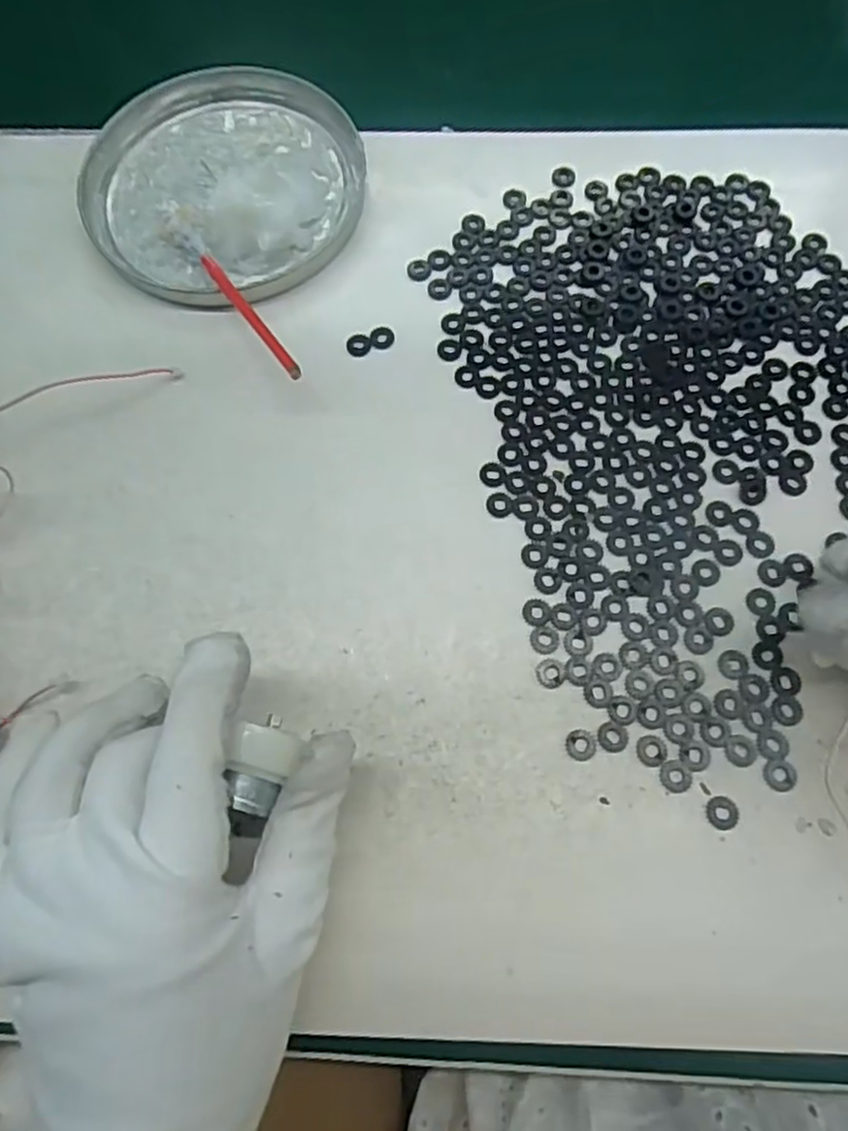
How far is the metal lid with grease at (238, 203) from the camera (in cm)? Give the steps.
Edges: (77, 184), (366, 184)
Physical size ≈ 13.4 cm
Size in pixels = 366 - 77 = 289 px
Focal length ≈ 690 px
Distance = focal length × physical size / size in pixels = 690 × 13.4 / 289 = 32.0 cm
